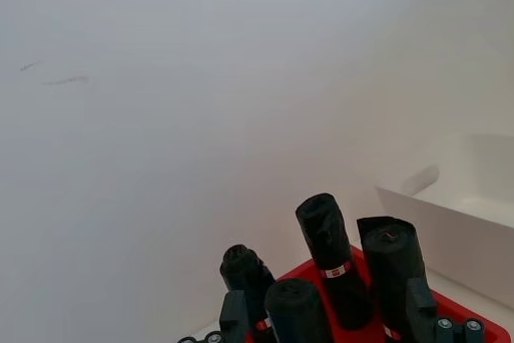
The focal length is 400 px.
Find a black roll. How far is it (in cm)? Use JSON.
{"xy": [319, 214], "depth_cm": 39.5}
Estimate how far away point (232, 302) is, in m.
0.175
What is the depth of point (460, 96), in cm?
69.5
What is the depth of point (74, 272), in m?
0.447
